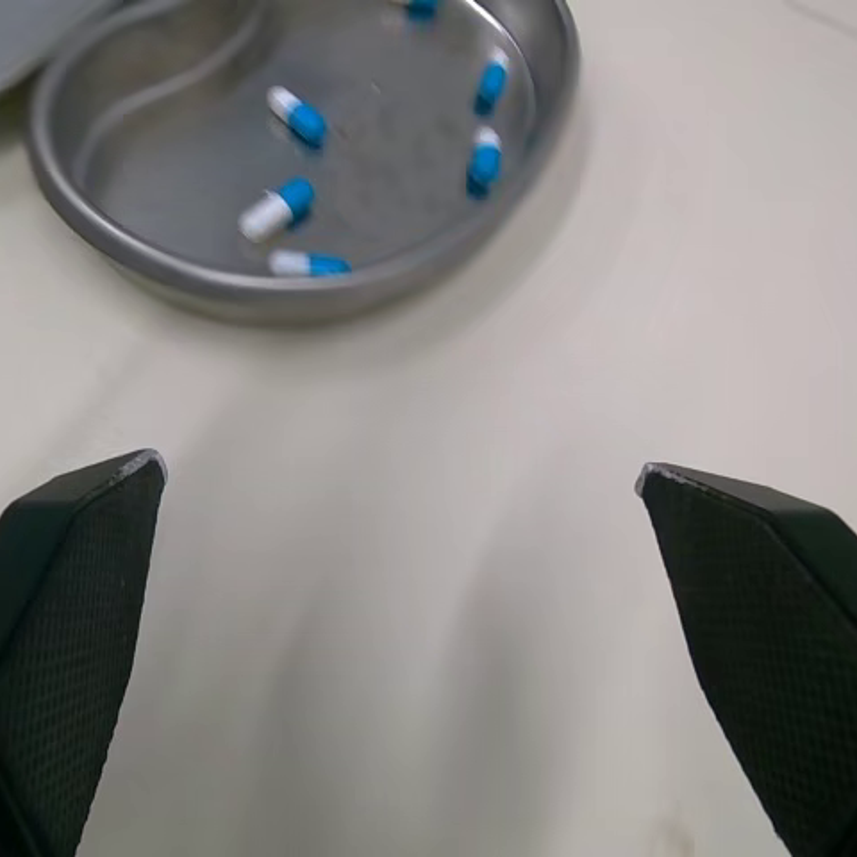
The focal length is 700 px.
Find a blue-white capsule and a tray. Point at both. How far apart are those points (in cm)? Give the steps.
Blue-white capsule: pixel (299, 115), depth ≈ 20.1 cm
Tray: pixel (159, 141), depth ≈ 19.4 cm
Gap across the image ≈ 4.0 cm
Depth gap = 20.1 - 19.4 = 0.7 cm
Distance = √(gap across the image² + depth gap²) = √(4.0² + 0.7²) = 4.1 cm
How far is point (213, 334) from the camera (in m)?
0.172
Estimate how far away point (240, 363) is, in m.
0.170
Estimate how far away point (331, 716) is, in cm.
13.8
